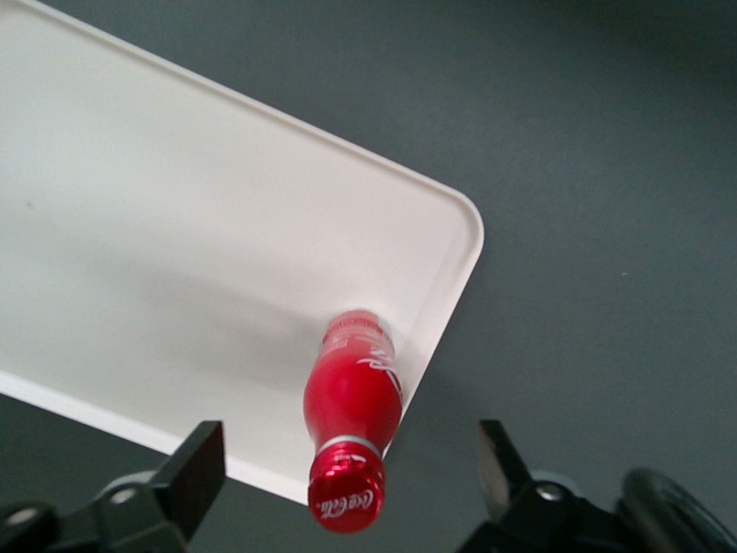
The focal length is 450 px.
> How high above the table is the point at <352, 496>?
Its height is 6.5in.
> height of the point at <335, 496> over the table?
Its height is 6.5in.
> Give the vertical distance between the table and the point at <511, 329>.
It's 0.0in up.
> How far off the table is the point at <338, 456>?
Its height is 6.3in.
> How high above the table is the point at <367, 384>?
It's 4.6in up.
